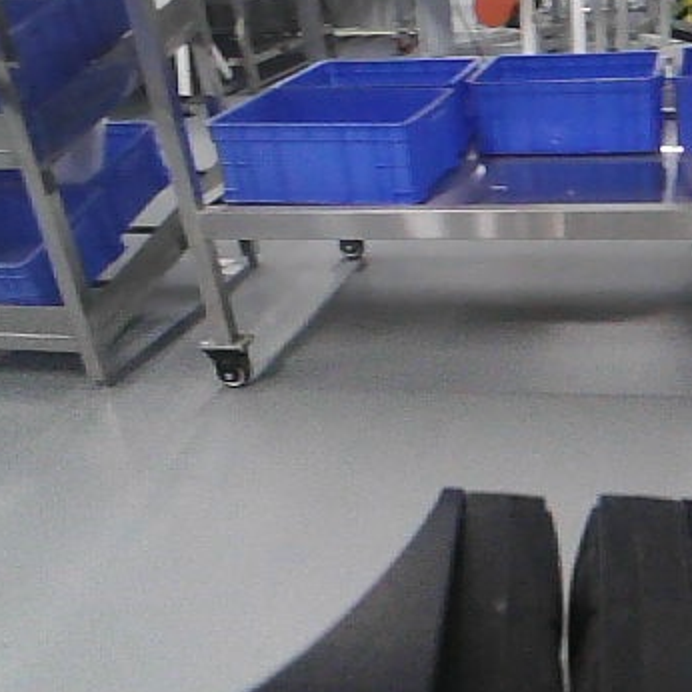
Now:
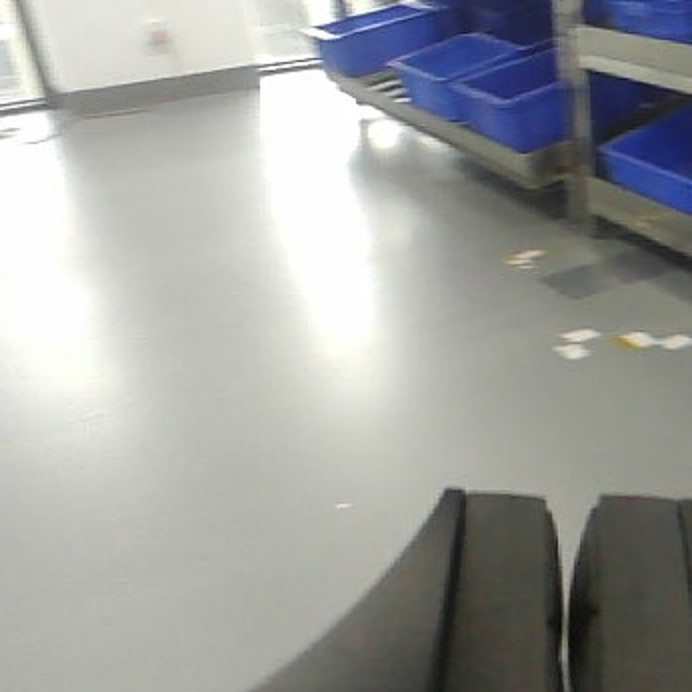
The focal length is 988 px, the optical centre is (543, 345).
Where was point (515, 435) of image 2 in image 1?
[331, 405]
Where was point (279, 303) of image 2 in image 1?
hidden
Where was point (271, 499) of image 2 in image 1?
[99, 488]
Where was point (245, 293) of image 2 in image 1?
hidden
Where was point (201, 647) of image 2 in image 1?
[52, 622]
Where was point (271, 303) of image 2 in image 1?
hidden
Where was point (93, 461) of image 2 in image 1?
out of view
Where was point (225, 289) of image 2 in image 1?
hidden
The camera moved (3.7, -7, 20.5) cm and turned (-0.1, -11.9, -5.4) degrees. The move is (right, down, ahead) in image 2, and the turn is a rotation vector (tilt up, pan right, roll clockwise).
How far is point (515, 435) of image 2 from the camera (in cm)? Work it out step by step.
Match in image 1: (331, 405)
Lens distortion: small
Corrected for the turn = (331, 405) rotated by (0.1, 11.9, 5.4) degrees = (535, 392)
Parallax in y = 392 - 435 = -43 px
Pixels from centre = 392 - 345 = 47 px
Depth = (focal length · move down - pixels from centre · move ahead) / parallax = (988 · (-7) - 47 · 20.5) / (-43) = (-6916 - 963.5) / (-43) = -7879.5 / (-43) = 183.2 cm
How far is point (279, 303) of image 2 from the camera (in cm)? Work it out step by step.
Match in image 1: hidden, so can't triangulate
Depth ≈ 249.4 cm
